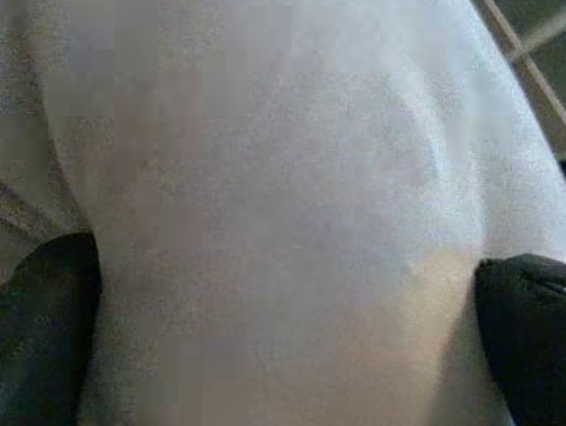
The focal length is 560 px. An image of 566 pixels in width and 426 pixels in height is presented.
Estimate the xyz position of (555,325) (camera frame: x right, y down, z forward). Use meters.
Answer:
(0.038, 0.016, 0.081)

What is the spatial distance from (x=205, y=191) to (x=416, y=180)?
0.034m

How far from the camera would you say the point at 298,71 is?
0.076m

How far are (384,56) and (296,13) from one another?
17mm

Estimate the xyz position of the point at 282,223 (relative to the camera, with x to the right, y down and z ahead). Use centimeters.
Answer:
(0.0, 0.2, 8.0)

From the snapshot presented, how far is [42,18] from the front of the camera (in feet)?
0.251

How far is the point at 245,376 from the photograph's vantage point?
7.8 centimetres

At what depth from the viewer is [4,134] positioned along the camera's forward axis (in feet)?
0.290

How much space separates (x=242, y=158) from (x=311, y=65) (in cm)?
1.5

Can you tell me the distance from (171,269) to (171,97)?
24 mm

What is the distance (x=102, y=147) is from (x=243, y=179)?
21mm

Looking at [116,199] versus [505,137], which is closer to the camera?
[116,199]

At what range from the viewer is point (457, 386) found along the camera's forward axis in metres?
0.087

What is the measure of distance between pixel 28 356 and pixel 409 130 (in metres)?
0.065

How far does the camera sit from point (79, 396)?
7.9 centimetres

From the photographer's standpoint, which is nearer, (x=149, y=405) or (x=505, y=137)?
(x=149, y=405)

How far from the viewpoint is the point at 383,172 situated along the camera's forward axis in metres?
0.087

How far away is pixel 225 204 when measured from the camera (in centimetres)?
8.0

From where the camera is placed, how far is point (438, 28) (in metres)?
0.105

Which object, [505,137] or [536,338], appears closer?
[536,338]

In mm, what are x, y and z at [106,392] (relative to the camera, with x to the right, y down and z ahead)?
(-25, 25, 78)
